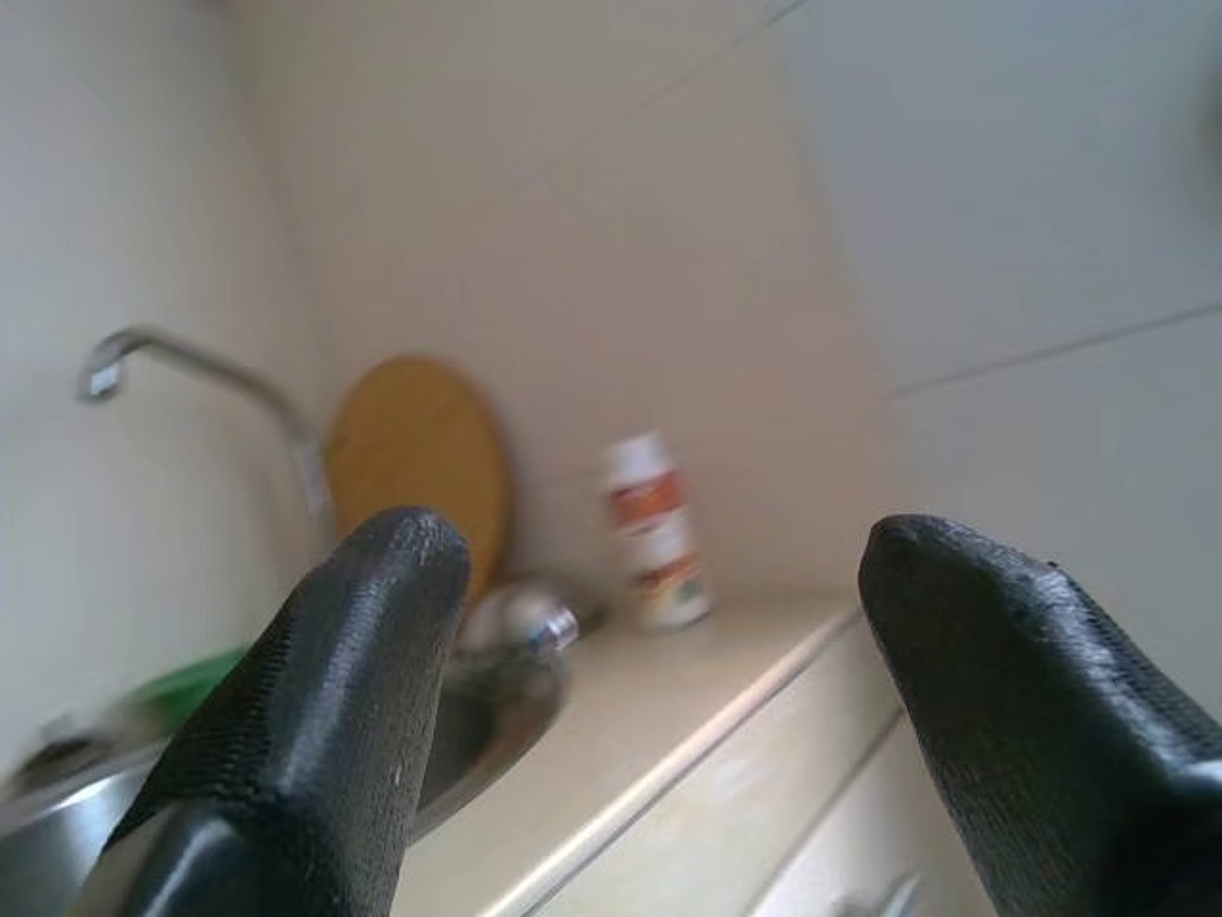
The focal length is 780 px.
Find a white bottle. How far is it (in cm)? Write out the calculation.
Position in the image: (652, 514)
Opposite edges: (619, 541), (690, 523)
Span in pixels = √((690 - 619)² + (541 - 523)²) = 73 px
Real span ≈ 5.7 cm
Depth = focal length · real span / span in pixels = 780 · 5.7 / 73 = 60.9 cm
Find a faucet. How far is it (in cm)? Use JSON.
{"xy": [100, 386], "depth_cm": 69.7}
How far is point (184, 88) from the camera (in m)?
0.824
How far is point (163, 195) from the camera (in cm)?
79.5
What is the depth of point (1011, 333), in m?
0.456
